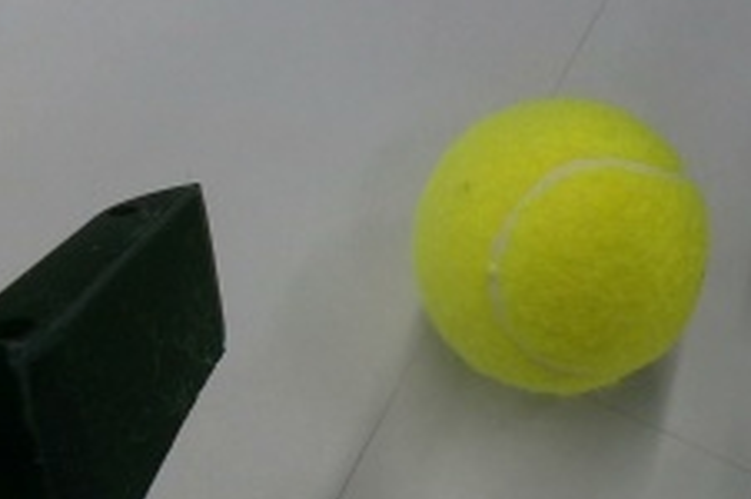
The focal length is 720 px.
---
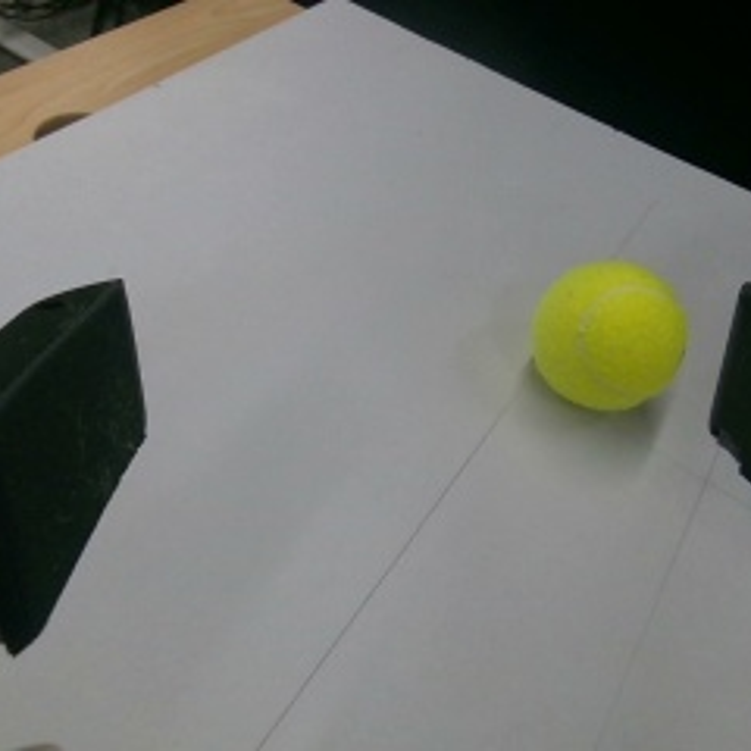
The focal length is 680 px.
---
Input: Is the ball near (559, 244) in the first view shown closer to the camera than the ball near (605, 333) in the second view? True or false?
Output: True
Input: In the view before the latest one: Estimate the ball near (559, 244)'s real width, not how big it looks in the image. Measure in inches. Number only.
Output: 2.4
